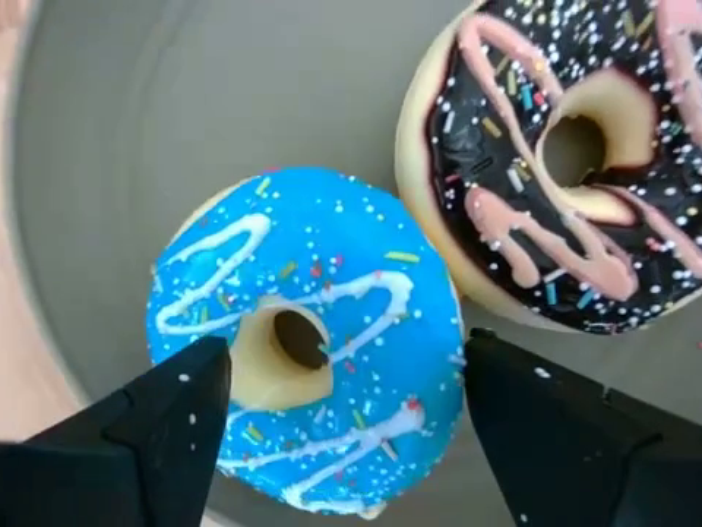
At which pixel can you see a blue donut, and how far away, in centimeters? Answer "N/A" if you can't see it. <302, 344>, 12 centimetres
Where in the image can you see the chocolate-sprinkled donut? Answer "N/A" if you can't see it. <584, 152>
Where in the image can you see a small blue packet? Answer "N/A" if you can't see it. N/A
